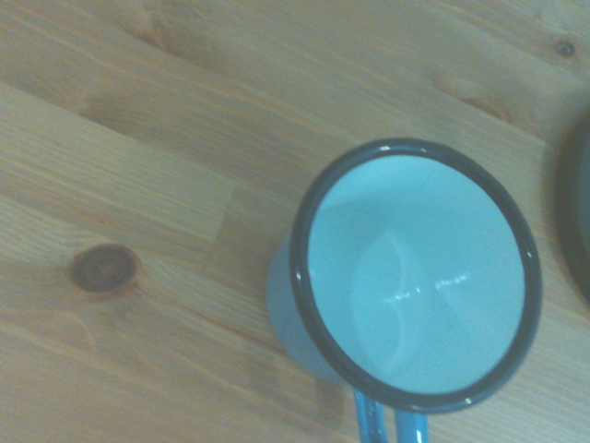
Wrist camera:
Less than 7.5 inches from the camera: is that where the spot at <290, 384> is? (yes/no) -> no
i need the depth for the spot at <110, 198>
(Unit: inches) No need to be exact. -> I'd estimate 10 inches.
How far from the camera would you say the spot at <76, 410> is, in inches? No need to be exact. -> 9 inches.
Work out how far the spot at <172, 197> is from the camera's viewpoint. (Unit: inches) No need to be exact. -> Around 10 inches.
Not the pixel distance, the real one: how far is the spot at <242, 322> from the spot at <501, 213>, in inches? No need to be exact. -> It's about 5 inches.
